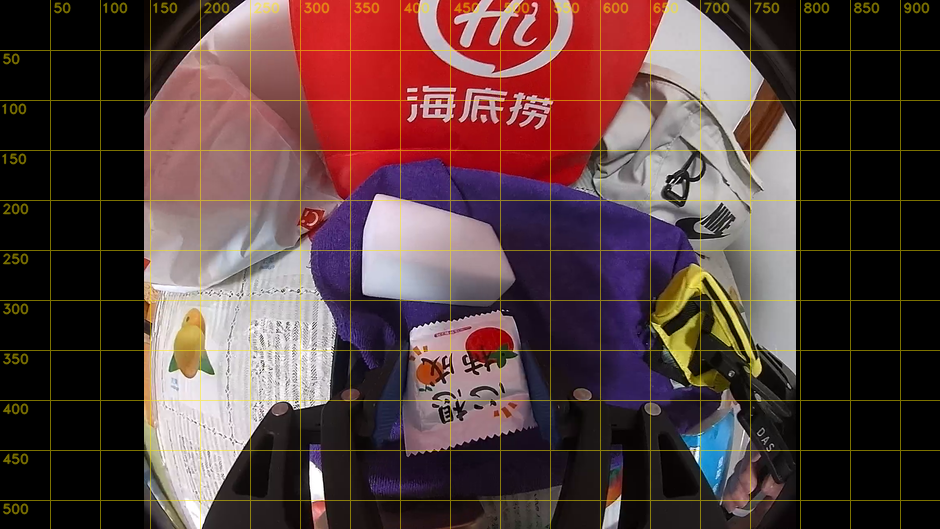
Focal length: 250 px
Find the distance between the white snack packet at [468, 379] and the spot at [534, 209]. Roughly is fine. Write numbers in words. one hundred forty-six millimetres
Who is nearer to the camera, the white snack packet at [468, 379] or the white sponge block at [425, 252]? the white snack packet
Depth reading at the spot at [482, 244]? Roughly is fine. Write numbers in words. one hundred forty-six millimetres
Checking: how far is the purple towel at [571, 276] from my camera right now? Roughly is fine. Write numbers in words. one hundred eighty-eight millimetres
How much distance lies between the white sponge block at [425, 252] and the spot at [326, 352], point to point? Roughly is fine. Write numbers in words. ninety-six millimetres
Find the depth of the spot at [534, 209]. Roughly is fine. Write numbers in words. one hundred ninety-three millimetres
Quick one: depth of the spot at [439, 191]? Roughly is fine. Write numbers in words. one hundred sixty-eight millimetres
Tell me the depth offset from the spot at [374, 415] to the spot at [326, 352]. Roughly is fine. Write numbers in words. seventy-four millimetres
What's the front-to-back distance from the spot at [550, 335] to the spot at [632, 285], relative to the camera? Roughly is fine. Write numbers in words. thirty-one millimetres
